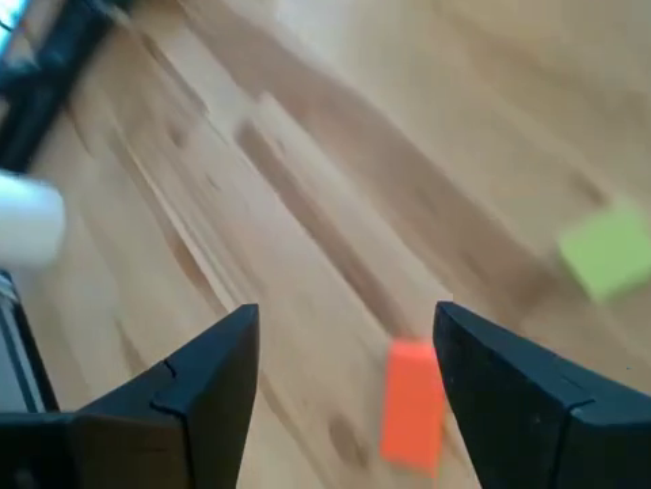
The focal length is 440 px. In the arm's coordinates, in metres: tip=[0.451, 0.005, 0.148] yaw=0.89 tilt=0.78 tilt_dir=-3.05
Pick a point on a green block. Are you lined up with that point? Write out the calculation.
Green block: at (613, 256)
Spot straight below the gripper: (493, 321)
Offset right in the picture ≈ 0.055 m
Offset up in the picture ≈ 0.027 m
Picture right, in the arm's axes = (cos(yaw), sin(yaw)) = (cos(0.89), sin(0.89)) = (0.629, 0.777)
Picture up, in the arm's axes = (-sin(yaw), cos(yaw)) = (-0.777, 0.629)
Move = offset right · picture right + offset up · picture up = 0.055 · (0.629, 0.777) + 0.027 · (-0.777, 0.629) = (0.014, 0.060) m
New position = tip + move = (0.451, 0.005) + (0.014, 0.060) = (0.465, 0.065) m
Length of the move = √(0.014² + 0.060²) = 0.062 m
Lined up (within 0.02 m)? 0.062 ≥ 0.02, so no
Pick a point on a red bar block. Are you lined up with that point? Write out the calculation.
Red bar block: at (414, 409)
Spot straight below the gripper: (493, 321)
Offset right in the picture ≈ -0.040 m
Offset up in the picture ≈ -0.046 m
Picture right, in the arm's axes = (cos(yaw), sin(yaw)) = (cos(0.89), sin(0.89)) = (0.629, 0.777)
Picture up, in the arm's axes = (-sin(yaw), cos(yaw)) = (-0.777, 0.629)
Move = offset right · picture right + offset up · picture up = -0.040 · (0.629, 0.777) + (-0.046) · (-0.777, 0.629) = (0.011, -0.060) m
New position = tip + move = (0.451, 0.005) + (0.011, -0.060) = (0.462, -0.055) m
Length of the move = √(0.011² + (-0.060)²) = 0.061 m
Lined up (within 0.02 m)? 0.061 ≥ 0.02, so no
